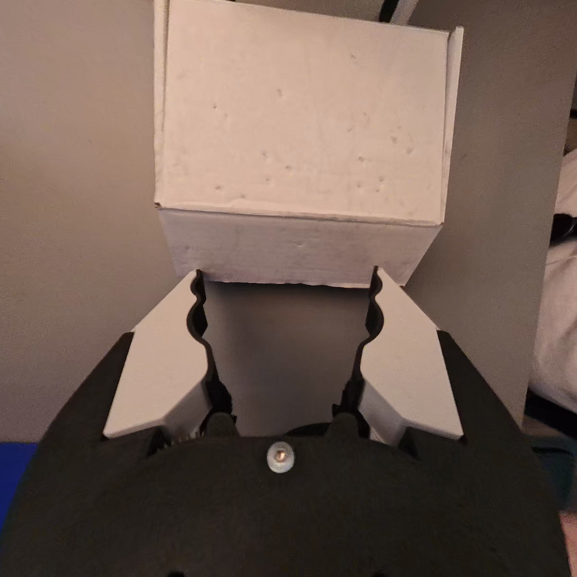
dist the spot at (174, 64) to the closed white mailer box near (300, 124)? Tell me briefly. Straight line: 6.8 centimeters.
What distance separates the closed white mailer box near (300, 124) from the camera? Tell me briefly. I'd say 12.5 centimeters.
Could you check which is nearer to the camera, the spot at (94, 76) or the spot at (247, 71)? Tell me briefly. the spot at (247, 71)
distance camera the spot at (373, 104)
Tell me briefly. Its depth is about 12.8 centimeters.
What's the z-distance of the spot at (174, 64) from the camera? Tell me briefly. Roughly 11.9 centimeters.
What is the depth separation between the spot at (221, 203) and the spot at (339, 394), the farther of the two? Tell me briefly. 6.9 centimeters, approximately.
